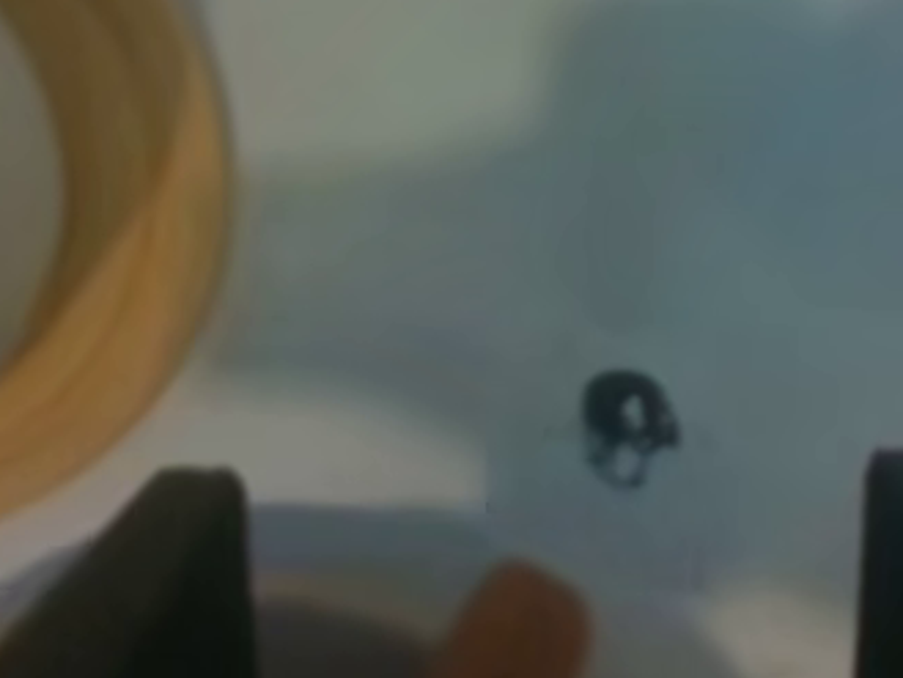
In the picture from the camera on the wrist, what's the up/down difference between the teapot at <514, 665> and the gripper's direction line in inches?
Down by 1.5 inches
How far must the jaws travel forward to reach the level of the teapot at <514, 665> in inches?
1.1 inches
